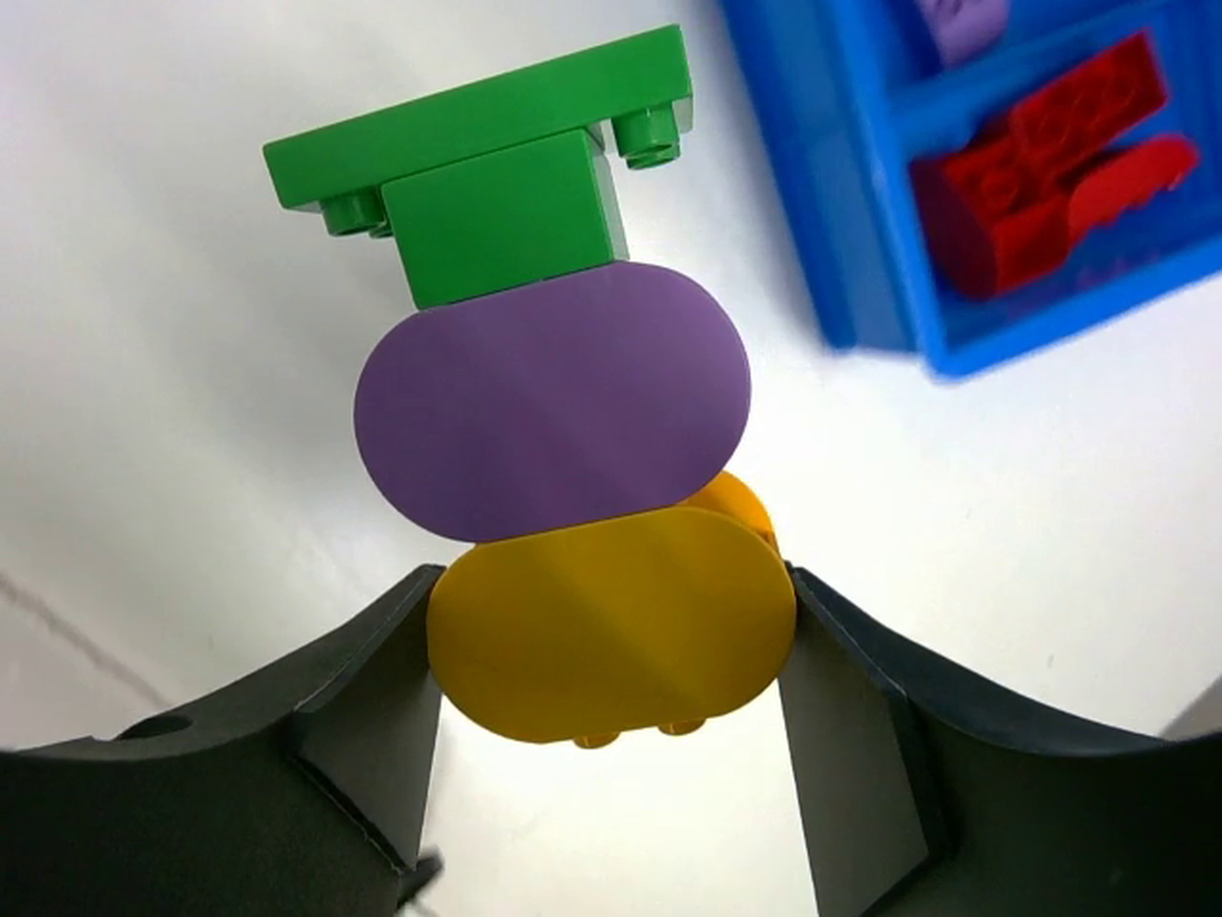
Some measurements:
Q: Which side of the image is free of the blue bin located at (850, 90), left or right?
A: Left.
Q: If this photo were cropped to just its left half, would most of the blue bin located at (850, 90) survive the crop?
A: No.
